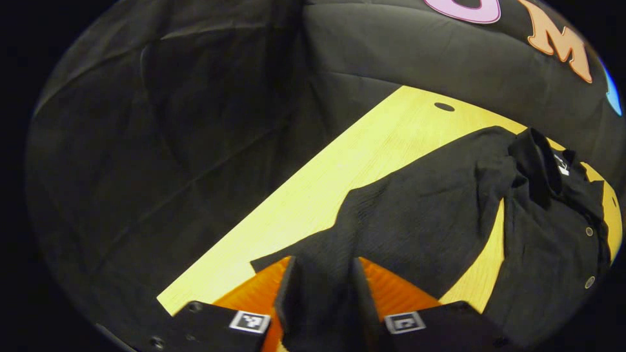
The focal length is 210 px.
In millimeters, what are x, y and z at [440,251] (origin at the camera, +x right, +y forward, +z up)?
(94, 122, -64)

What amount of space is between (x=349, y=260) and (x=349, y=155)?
0.443 ft

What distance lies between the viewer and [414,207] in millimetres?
157

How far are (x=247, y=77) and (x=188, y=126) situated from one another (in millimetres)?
202

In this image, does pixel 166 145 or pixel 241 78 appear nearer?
pixel 166 145

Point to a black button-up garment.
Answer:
[553, 246]

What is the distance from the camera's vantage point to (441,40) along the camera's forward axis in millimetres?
356

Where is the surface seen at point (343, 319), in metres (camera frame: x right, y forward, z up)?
(0.016, 0.092, -0.096)

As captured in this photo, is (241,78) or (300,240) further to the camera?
(241,78)

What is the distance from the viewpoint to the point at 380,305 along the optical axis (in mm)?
70

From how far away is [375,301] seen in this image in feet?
0.24

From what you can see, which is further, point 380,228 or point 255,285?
point 380,228

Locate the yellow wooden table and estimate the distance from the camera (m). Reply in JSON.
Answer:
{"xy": [333, 182], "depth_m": 0.193}

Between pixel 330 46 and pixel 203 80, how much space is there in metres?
0.43

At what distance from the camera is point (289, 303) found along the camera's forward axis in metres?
0.09

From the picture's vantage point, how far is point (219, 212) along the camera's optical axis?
0.51 m

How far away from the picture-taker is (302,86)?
0.64 meters

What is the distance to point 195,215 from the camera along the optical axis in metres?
0.44

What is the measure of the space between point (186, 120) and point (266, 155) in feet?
0.95
